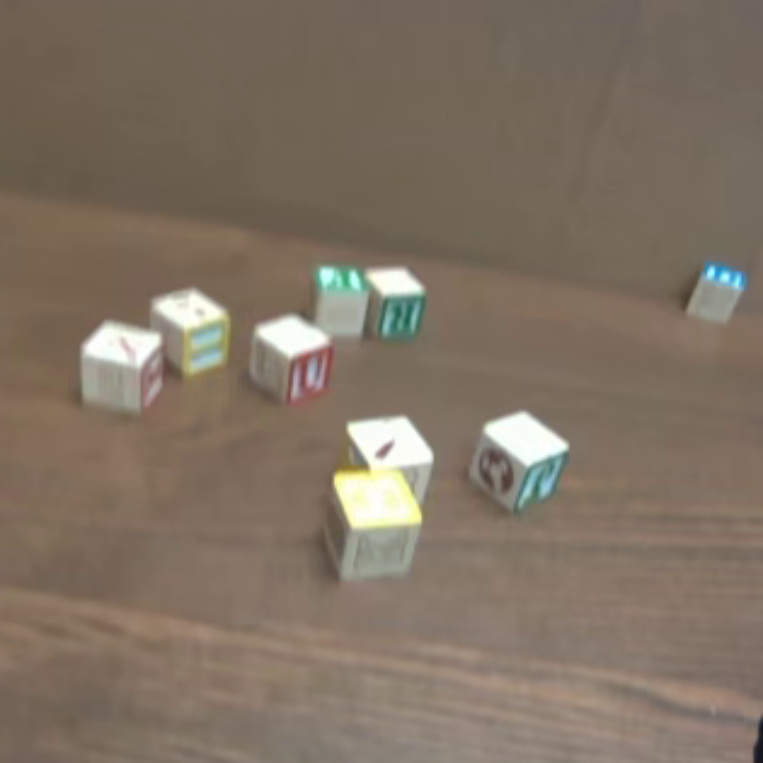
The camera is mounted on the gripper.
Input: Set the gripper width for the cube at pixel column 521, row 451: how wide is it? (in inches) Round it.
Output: 2
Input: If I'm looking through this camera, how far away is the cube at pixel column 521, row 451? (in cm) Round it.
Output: 35
